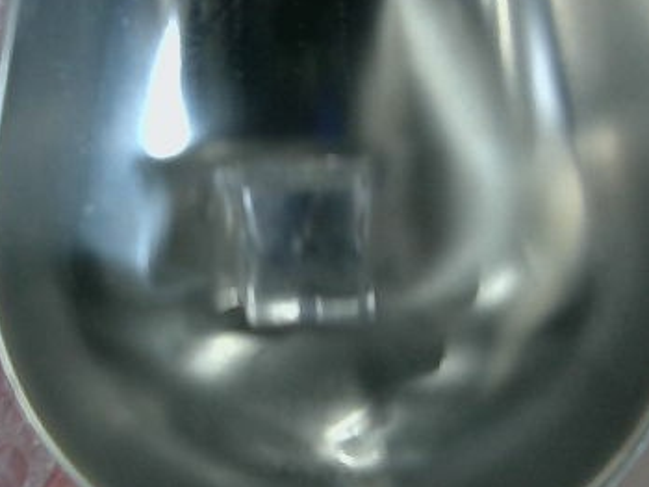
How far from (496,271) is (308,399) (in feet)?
0.118

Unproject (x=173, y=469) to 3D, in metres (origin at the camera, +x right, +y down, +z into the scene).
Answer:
(-0.022, 0.033, 0.124)

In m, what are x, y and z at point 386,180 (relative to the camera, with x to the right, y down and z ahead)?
(0.010, -0.010, 0.139)

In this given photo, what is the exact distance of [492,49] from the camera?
0.452ft

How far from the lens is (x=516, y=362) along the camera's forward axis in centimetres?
13.6

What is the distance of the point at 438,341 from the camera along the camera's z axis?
13.7 centimetres

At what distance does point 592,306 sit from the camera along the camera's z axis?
136 millimetres

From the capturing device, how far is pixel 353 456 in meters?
0.129

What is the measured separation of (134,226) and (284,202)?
0.081ft

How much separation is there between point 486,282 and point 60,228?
68 millimetres

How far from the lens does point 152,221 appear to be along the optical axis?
5.45 inches

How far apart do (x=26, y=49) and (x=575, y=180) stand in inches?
3.49

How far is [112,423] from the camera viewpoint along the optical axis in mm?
125

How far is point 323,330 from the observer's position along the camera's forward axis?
0.451 feet

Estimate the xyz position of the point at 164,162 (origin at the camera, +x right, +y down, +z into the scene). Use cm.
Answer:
(-2.6, -1.3, 13.9)

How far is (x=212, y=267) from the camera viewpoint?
0.138 m

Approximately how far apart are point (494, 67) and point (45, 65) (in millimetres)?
71

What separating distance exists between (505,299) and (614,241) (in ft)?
0.061
